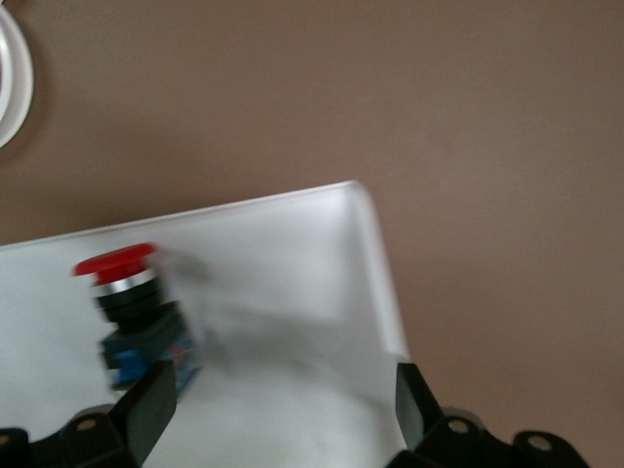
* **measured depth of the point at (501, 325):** 31.4 centimetres
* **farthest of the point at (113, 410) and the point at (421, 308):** The point at (421, 308)
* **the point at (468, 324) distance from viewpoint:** 31.5 centimetres
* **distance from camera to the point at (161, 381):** 13.7 centimetres
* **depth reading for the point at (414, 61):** 29.2 centimetres
